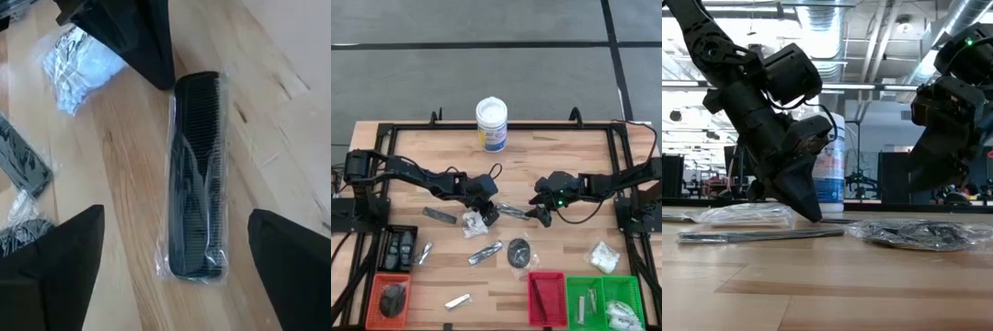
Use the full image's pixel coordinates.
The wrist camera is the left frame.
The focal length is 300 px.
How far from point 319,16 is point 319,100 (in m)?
0.059

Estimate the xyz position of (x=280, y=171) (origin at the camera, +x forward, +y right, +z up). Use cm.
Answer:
(15.4, 5.8, -0.3)

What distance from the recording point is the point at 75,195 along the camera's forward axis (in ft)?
0.669

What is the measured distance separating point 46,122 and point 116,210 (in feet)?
0.373

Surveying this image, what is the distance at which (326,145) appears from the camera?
0.150 m

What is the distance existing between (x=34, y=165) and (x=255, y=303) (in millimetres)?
184

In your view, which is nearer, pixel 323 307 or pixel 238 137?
pixel 323 307

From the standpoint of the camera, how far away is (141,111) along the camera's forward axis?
8.19 inches

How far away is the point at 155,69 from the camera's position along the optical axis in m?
0.191

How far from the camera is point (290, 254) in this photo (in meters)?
0.079

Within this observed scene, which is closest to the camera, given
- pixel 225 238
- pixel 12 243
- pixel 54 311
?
pixel 54 311

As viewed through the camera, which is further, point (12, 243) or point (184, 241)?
point (12, 243)

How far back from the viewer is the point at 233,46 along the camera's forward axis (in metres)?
0.198

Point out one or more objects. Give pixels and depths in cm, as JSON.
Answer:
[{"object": "bagged comb", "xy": [196, 175], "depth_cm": 17.2}]

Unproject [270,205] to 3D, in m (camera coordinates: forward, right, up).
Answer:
(0.150, 0.052, -0.020)

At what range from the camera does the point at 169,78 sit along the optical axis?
0.649 feet

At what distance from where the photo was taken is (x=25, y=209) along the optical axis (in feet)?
0.708

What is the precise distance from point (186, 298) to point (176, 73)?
14.4cm
